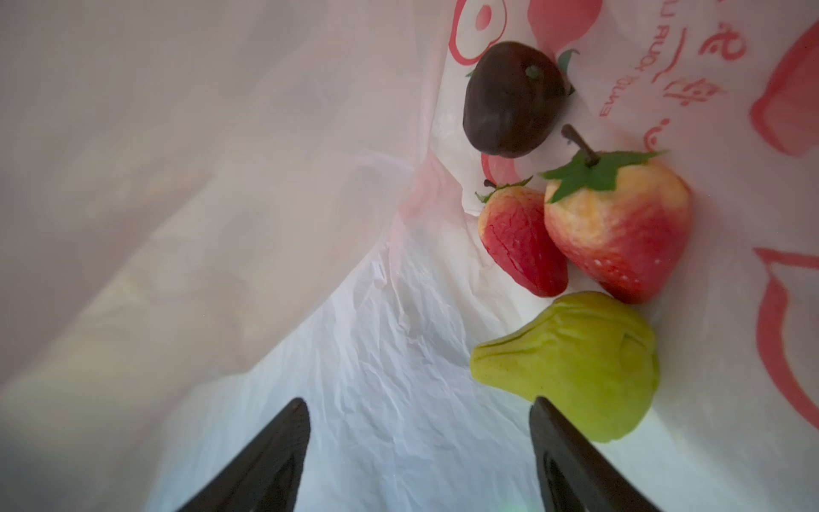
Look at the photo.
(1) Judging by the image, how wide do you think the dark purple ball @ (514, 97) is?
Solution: 60 millimeters
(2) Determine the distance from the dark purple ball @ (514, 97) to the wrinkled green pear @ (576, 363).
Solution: 136 millimeters
